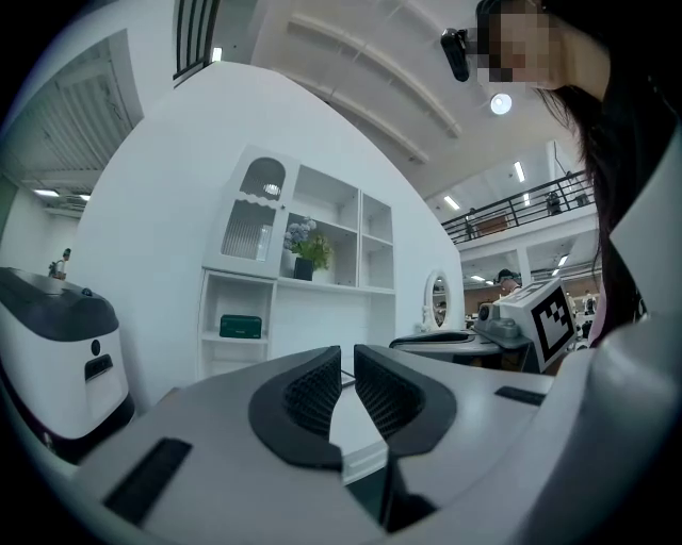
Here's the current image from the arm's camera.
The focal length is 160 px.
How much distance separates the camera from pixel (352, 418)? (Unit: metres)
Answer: 0.628 metres
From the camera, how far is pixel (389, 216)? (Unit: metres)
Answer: 1.098 metres
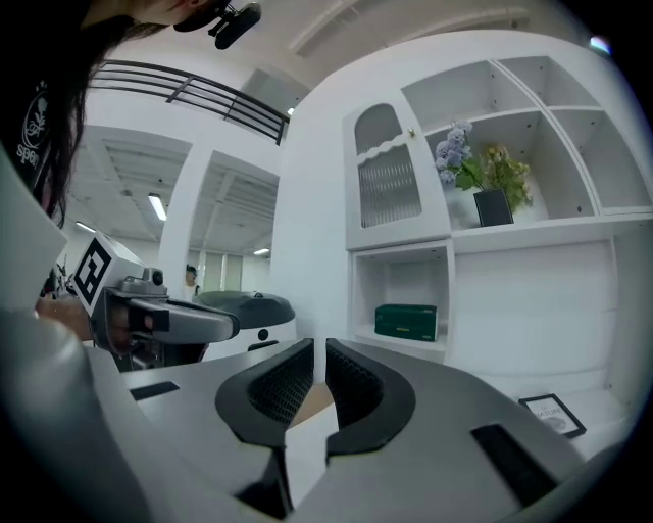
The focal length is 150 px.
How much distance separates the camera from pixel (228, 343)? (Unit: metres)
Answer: 0.549 metres
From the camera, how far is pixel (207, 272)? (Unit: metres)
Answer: 5.149 metres
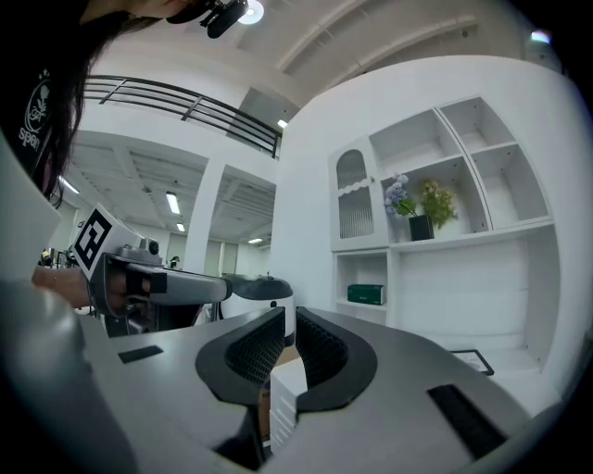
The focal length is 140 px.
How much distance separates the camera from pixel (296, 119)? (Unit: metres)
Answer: 2.007 metres
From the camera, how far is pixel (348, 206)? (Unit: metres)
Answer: 0.700 metres
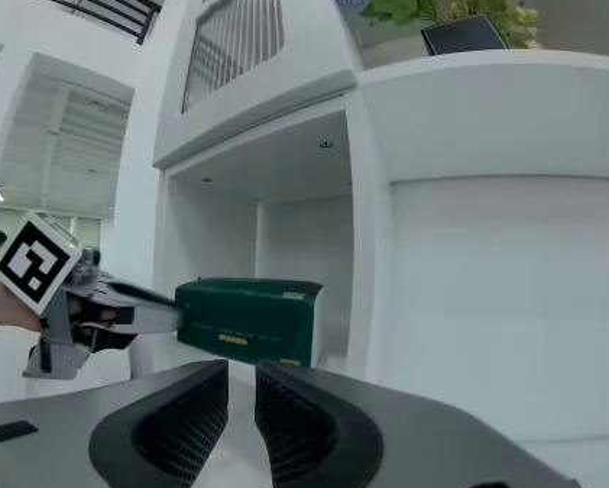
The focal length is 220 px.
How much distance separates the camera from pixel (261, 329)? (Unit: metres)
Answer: 0.186 metres
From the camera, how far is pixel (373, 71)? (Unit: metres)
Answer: 0.156 metres
